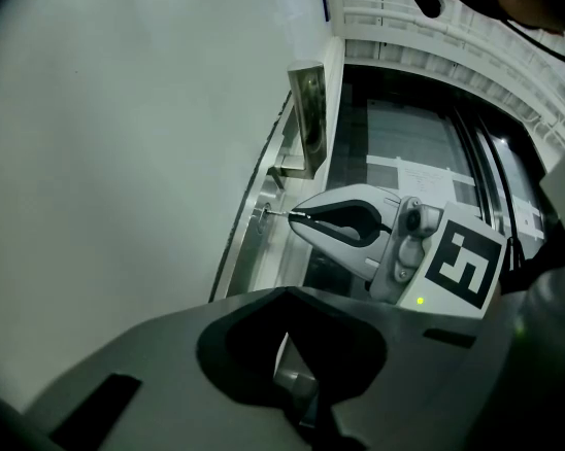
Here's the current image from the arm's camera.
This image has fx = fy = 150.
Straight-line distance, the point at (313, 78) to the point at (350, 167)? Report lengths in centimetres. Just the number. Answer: 70.8
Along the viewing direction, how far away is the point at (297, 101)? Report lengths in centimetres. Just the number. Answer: 9.5
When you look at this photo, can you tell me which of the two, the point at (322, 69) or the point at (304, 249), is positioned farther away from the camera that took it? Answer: point at (304, 249)
